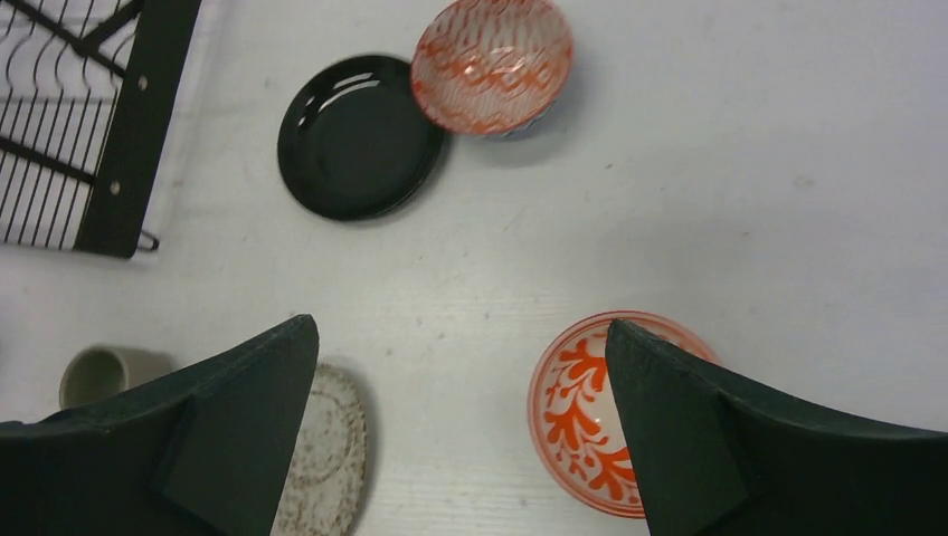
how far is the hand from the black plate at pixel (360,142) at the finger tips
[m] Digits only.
0.307
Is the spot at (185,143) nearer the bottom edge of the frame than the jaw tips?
no
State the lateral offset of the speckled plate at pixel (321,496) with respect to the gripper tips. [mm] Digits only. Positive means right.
-109
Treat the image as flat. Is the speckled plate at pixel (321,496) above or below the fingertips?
below
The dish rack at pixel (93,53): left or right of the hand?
left
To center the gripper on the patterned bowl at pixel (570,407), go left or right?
right
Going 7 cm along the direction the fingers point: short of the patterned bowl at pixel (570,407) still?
no
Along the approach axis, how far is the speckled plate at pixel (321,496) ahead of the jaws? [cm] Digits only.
1.9
